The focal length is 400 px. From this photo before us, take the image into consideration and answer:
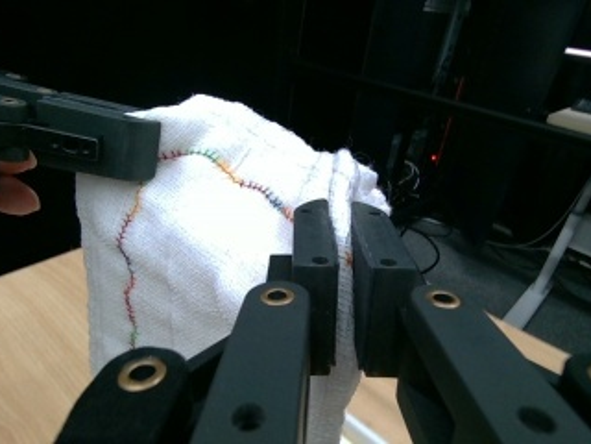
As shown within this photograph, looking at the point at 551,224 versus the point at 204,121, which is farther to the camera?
the point at 551,224

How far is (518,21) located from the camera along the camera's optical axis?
1.50m

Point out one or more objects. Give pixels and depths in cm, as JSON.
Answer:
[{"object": "cloth", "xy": [191, 250], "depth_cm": 13.5}]

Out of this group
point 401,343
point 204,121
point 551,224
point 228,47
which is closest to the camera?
point 401,343

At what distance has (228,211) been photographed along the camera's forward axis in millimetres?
139

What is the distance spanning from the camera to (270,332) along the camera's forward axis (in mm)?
61

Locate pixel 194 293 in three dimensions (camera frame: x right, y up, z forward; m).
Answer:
(-0.032, -0.023, 0.130)

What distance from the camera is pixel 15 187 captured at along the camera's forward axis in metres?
0.17

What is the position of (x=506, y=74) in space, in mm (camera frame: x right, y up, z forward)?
(828, 575, 1544)

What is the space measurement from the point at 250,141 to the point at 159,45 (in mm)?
1115

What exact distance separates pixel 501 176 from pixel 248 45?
1.04 metres

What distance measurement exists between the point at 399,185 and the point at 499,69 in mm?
629

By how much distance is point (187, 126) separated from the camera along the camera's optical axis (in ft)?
0.48

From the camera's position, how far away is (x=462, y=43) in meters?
1.81

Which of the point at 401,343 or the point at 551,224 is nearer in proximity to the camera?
the point at 401,343

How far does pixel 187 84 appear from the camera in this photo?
1.21 meters

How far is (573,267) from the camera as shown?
182.9 cm

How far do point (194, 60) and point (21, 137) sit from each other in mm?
1174
